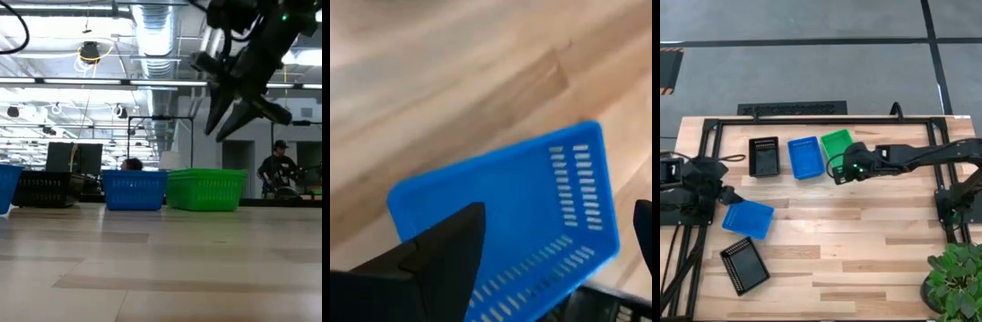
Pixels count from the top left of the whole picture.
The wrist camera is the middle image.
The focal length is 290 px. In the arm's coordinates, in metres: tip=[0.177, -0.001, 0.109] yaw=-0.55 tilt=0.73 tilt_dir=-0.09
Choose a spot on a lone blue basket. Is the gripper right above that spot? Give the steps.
Lone blue basket: pixel (530, 215)
Where the gripper would land: (443, 185)
Offset right in the picture ≈ 0.077 m
Offset up in the picture ≈ -0.032 m
Picture right, in the arm's axes = (cos(yaw), sin(yaw)) = (cos(-0.55), sin(-0.55)) = (0.853, -0.523)
Picture up, in the arm's axes = (-sin(yaw), cos(yaw)) = (0.523, 0.853)
Move = offset right × picture right + offset up × picture up = 0.077 × (0.853, -0.523) + (-0.032) × (0.523, 0.853) = (0.049, -0.068) m
Target = tip + move = (0.177, -0.001) + (0.049, -0.068) = (0.226, -0.069) m
Length of the move = √(0.049² + (-0.068)²) = 0.084 m
Lined up (within 0.02 m)? 0.084 ≥ 0.02, so no
